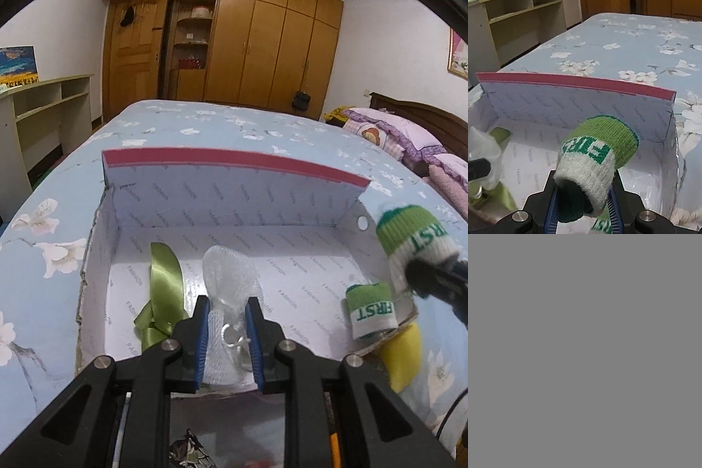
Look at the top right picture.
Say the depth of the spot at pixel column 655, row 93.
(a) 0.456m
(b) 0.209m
(b) 0.209m
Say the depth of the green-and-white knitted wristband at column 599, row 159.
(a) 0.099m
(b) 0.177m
(a) 0.099m
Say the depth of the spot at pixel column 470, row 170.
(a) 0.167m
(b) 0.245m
(a) 0.167m
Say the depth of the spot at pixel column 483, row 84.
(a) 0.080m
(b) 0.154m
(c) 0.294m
(c) 0.294m
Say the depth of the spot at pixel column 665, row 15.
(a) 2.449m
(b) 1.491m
(a) 2.449m
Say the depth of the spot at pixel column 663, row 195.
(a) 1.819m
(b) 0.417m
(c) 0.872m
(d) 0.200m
(d) 0.200m
